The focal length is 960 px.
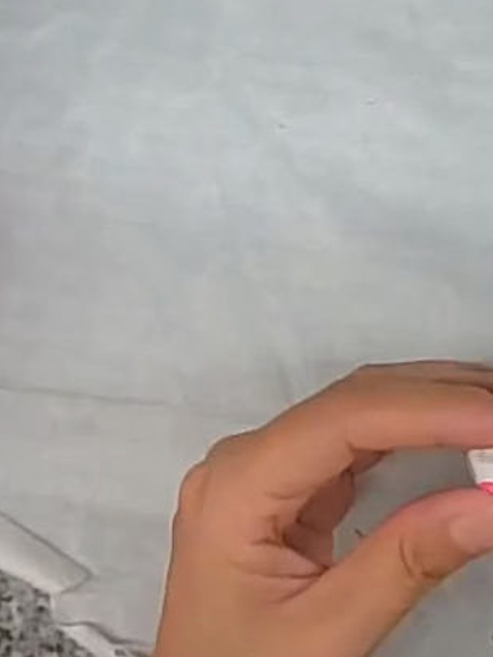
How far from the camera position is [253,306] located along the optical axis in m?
0.289

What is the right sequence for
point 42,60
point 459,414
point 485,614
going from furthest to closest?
point 42,60
point 485,614
point 459,414

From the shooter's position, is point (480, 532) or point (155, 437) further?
point (155, 437)

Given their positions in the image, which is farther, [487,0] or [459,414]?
[487,0]

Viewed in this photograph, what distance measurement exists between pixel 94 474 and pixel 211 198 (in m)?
0.091

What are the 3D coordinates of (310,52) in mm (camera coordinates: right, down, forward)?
(20, -85, 297)

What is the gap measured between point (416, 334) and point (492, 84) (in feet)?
0.258

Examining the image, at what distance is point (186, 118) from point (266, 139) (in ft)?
0.087

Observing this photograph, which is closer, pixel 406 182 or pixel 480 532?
pixel 480 532

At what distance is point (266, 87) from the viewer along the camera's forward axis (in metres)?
0.296

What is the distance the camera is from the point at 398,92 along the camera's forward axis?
29.2 cm

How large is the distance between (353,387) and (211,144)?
12.1cm

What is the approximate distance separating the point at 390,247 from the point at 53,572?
0.141m

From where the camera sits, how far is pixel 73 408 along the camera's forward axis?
29.3 cm

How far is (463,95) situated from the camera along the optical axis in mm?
290

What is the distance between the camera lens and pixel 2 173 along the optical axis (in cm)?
30.6

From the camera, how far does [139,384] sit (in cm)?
29.0

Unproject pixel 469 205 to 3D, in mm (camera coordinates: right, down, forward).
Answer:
(66, -37, 286)

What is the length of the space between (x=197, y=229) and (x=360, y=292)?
0.053 metres

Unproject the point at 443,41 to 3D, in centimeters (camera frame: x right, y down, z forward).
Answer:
(6.0, -8.7, 29.3)

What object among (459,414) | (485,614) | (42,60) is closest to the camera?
(459,414)

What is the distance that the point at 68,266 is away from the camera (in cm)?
29.8

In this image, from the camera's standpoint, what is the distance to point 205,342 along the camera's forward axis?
11.35 inches
